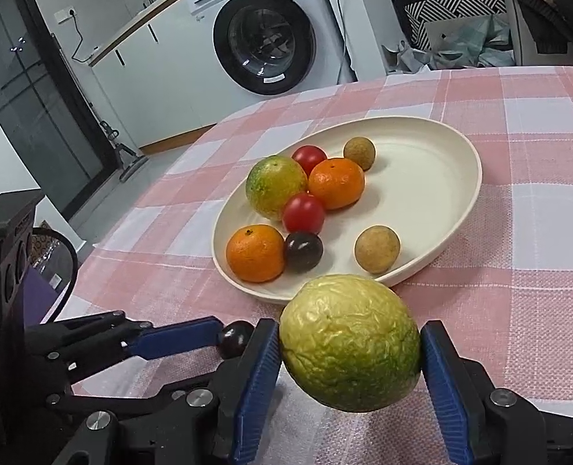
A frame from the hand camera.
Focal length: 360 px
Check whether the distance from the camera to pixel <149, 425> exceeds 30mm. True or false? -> true
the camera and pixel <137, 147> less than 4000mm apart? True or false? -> true
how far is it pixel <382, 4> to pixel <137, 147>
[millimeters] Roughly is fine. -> around 1988mm
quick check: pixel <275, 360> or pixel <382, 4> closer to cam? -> pixel <275, 360>
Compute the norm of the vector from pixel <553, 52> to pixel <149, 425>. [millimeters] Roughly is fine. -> around 1068mm
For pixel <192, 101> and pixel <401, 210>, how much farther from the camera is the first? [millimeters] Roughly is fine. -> around 1671mm
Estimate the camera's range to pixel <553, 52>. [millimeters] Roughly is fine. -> around 654mm
